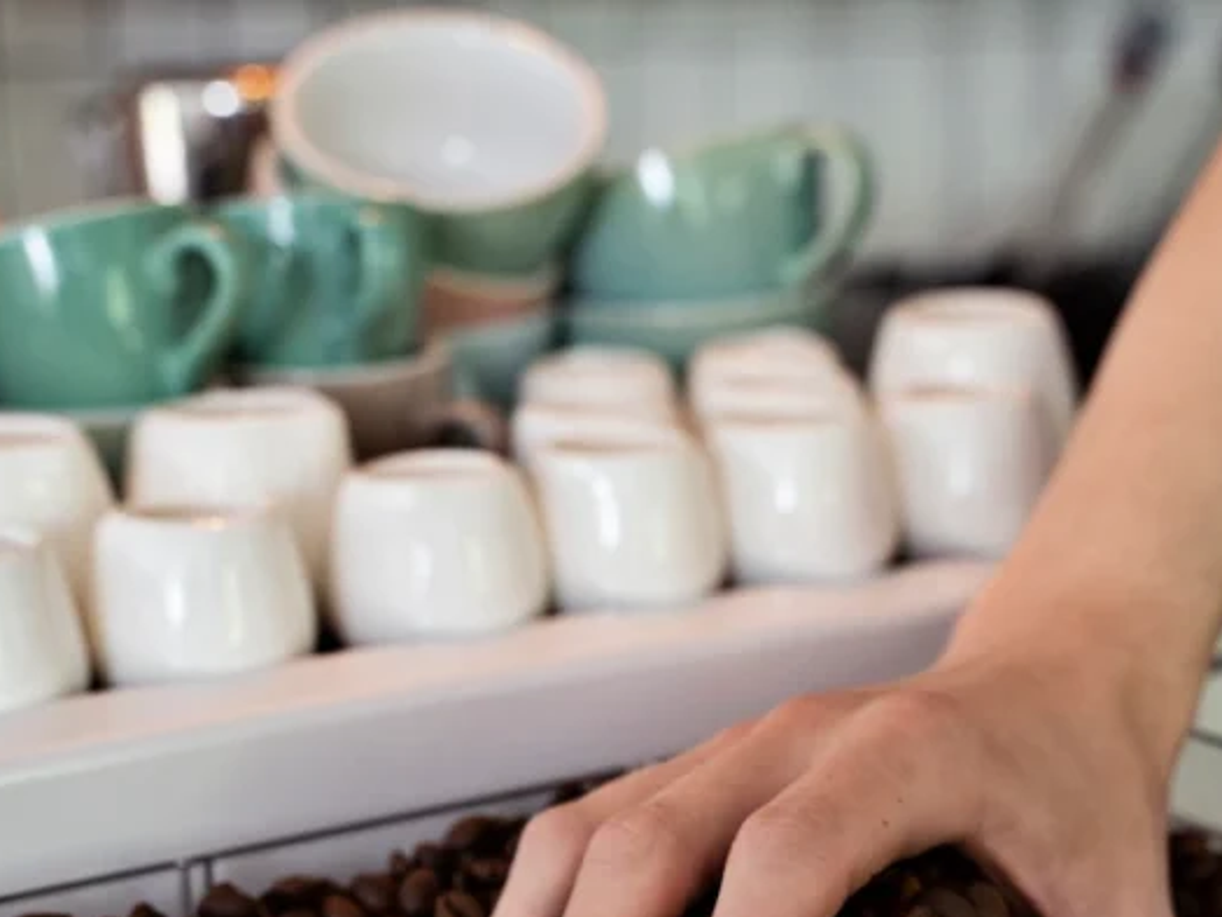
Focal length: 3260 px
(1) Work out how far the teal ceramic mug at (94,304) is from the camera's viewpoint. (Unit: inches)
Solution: 35.6 in
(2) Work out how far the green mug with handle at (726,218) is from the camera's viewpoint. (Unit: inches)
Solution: 42.2 in
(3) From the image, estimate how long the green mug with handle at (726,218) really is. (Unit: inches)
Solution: 4.1 in
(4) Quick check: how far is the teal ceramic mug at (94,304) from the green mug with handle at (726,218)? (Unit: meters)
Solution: 0.255 m
